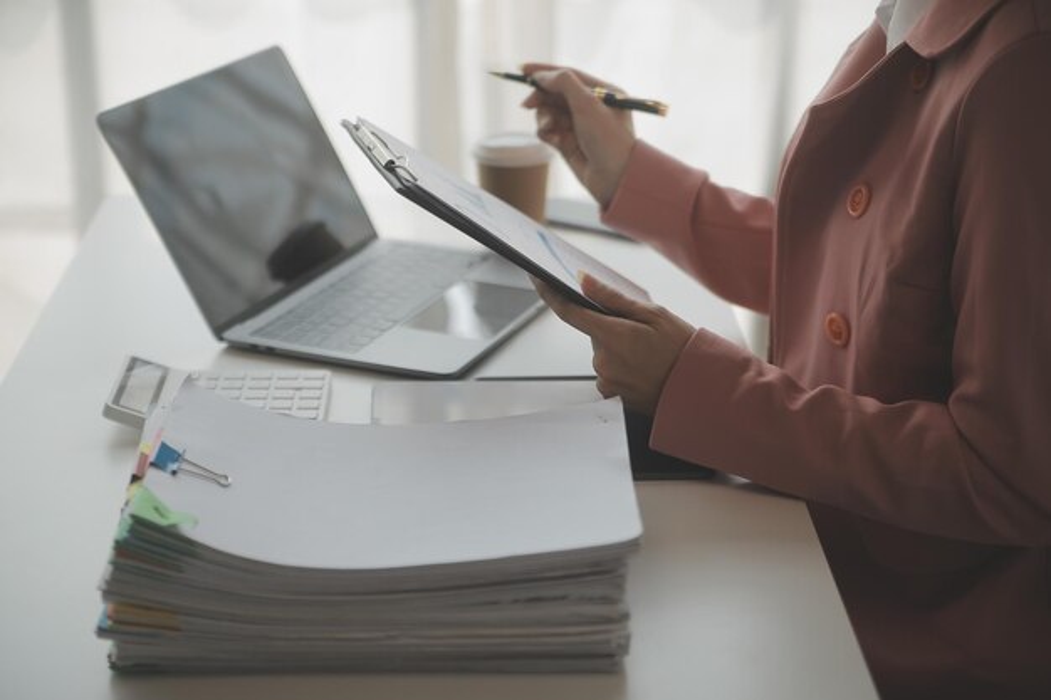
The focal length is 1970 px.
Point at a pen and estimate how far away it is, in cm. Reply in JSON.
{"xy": [600, 94], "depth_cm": 163.7}
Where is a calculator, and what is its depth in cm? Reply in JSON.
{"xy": [224, 383], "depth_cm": 142.4}
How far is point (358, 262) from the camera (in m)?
1.667
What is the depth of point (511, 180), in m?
1.731
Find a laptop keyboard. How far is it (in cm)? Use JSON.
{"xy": [370, 297], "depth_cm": 159.1}
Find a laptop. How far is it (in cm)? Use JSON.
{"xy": [299, 232], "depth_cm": 163.1}
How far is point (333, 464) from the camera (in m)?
1.247
